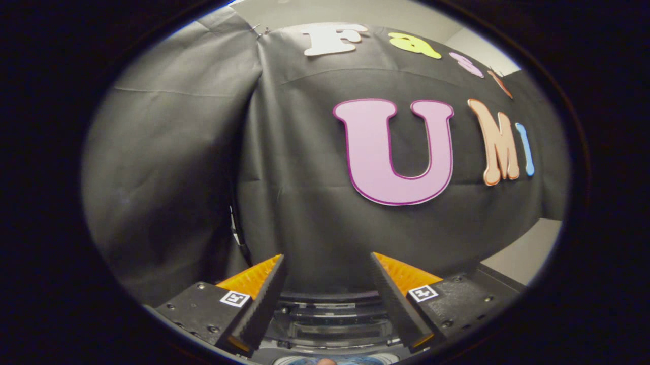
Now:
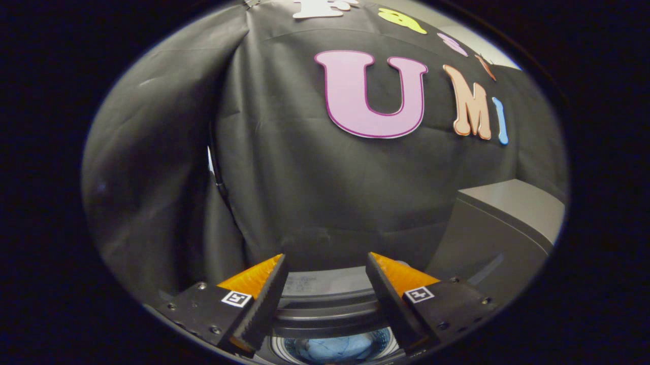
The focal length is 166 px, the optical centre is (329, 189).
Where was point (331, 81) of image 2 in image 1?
[352, 142]
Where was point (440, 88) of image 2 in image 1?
[466, 131]
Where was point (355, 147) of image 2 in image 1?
[380, 217]
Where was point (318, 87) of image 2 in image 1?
[339, 148]
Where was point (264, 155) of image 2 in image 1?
[286, 224]
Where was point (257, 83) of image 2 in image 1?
[276, 145]
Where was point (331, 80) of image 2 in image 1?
[352, 140]
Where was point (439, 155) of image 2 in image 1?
[468, 212]
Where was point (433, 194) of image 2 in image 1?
[460, 253]
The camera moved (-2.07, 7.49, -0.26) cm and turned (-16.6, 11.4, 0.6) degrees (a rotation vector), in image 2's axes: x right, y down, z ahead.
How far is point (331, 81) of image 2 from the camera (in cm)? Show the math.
In image 1: (352, 142)
Lens distortion: too large to triangulate
Depth ~ 31.0 cm
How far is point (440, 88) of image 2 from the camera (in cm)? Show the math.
In image 1: (466, 131)
Lens distortion: too large to triangulate
Depth ~ 31.9 cm
